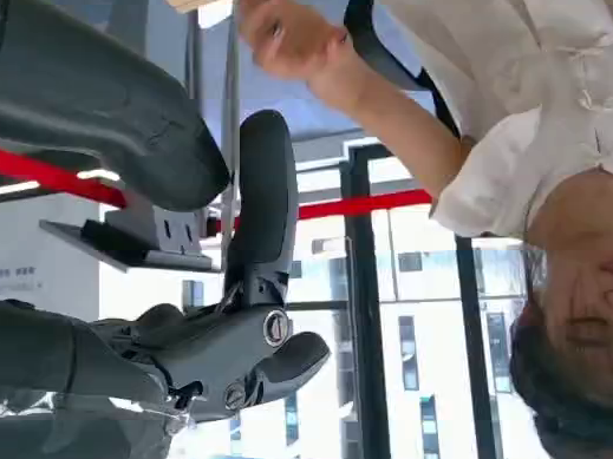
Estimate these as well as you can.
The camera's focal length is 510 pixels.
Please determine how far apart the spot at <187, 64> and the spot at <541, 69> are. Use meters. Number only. 1.12
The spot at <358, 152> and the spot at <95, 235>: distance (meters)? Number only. 2.56
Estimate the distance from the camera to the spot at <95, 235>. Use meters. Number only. 1.18
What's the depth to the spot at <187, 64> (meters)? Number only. 1.53
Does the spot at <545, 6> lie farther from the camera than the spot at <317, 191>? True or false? false
